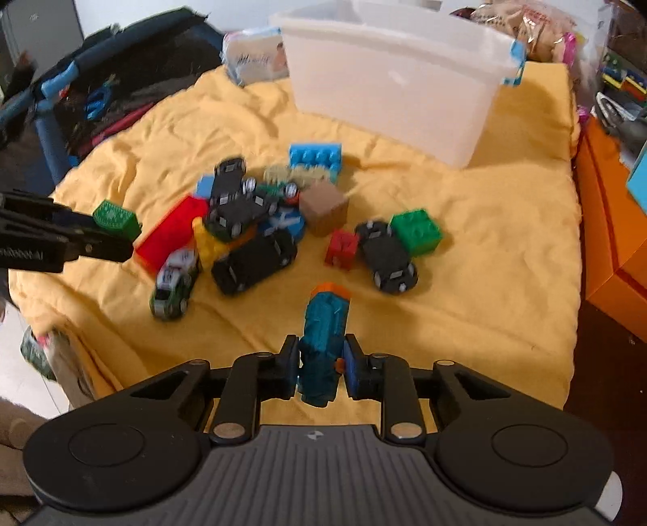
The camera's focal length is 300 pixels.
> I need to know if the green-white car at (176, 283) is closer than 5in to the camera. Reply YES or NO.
NO
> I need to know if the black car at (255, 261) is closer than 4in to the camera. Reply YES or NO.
NO
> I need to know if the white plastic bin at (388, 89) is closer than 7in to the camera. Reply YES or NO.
NO
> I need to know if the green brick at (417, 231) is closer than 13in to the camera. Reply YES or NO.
YES
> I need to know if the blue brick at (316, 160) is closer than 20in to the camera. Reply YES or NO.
YES
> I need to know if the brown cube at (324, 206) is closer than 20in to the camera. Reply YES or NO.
YES
